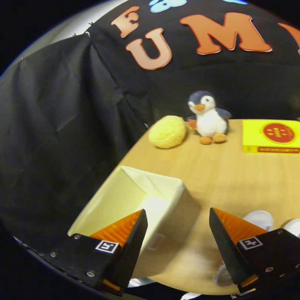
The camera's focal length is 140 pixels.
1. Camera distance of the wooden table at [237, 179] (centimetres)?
Approximately 30.9 cm.
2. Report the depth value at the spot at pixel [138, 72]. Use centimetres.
Looks like 79.3 cm.
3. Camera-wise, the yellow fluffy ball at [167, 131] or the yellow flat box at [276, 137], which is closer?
It looks like the yellow flat box is nearer.
